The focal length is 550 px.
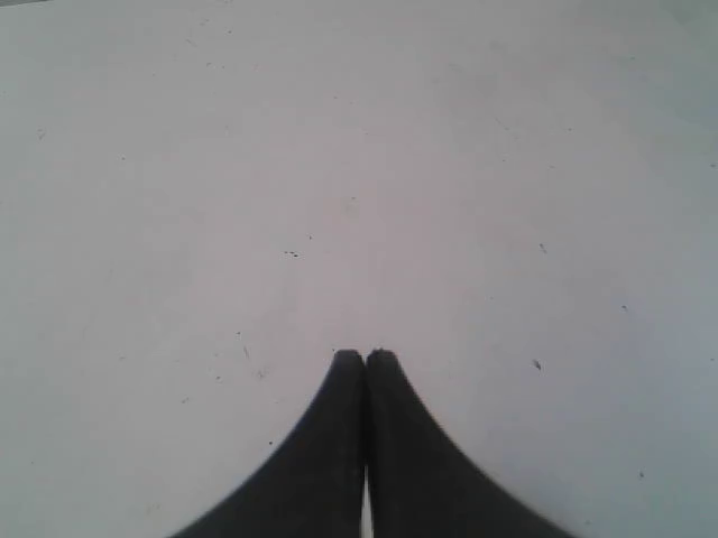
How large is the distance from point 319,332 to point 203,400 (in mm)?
63

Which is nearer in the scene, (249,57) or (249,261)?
(249,261)

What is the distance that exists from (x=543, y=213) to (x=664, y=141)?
104 mm

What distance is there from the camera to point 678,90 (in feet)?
1.277

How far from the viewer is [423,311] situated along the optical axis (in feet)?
0.925

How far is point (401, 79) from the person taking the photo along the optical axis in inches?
17.18

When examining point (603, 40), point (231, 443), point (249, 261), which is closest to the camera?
point (231, 443)

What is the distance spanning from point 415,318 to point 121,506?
0.154 m

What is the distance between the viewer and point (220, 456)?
0.244 m

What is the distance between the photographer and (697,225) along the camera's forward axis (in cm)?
30.3

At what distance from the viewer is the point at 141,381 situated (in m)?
0.270

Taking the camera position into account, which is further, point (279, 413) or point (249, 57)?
point (249, 57)

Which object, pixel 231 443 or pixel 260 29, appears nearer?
pixel 231 443

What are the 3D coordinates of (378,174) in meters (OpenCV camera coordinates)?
(0.014, -0.045, 0.354)

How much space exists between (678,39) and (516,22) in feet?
0.415

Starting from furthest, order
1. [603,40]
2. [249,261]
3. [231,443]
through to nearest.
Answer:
[603,40] > [249,261] > [231,443]

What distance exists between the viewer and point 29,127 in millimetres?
435

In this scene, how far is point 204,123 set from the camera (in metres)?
0.418

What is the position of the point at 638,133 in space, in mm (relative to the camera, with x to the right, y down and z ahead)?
(181, -71, 359)

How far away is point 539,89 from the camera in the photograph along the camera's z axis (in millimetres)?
406

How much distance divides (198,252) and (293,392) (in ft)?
0.360

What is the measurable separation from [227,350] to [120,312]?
6.7 centimetres

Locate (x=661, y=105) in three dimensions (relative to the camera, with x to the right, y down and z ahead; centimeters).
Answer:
(20.6, -9.4, 37.8)
